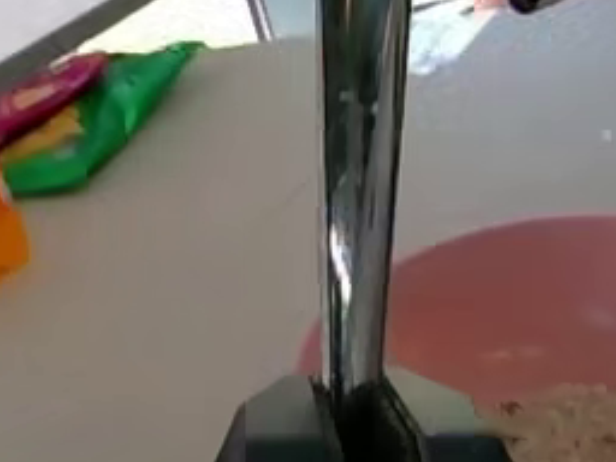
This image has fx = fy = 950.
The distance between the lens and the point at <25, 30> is 1011 mm.
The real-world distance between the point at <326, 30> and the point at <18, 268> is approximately 457 mm.
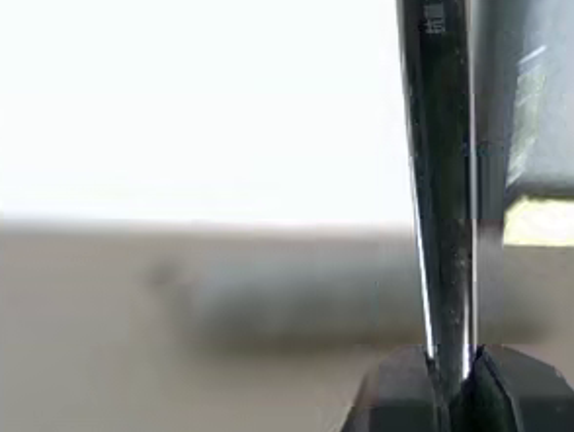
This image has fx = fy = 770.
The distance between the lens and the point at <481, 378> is 83 mm.
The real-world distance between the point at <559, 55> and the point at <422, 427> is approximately 757 mm.
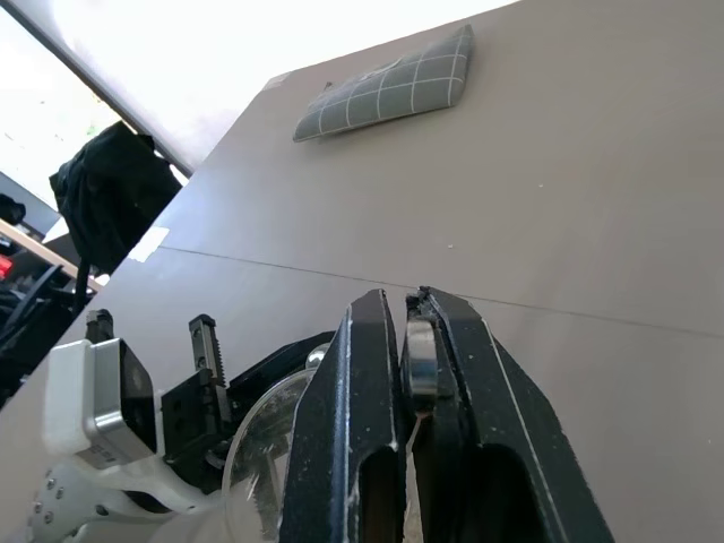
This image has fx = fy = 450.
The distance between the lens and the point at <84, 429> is 166 mm.
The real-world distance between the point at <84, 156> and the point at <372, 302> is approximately 1250 mm.
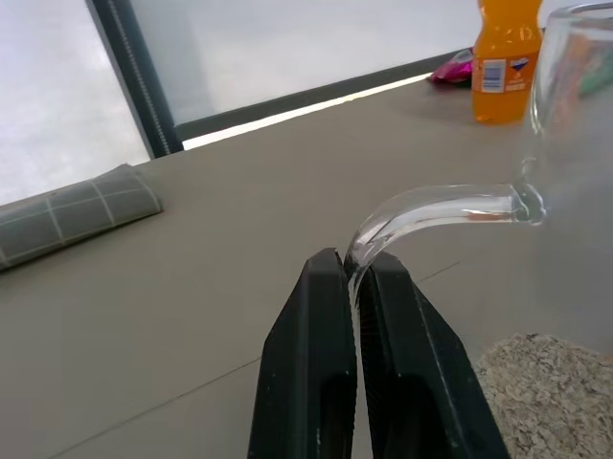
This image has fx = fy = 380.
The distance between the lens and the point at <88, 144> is 613 mm.
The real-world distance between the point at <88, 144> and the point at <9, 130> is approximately 106 mm.
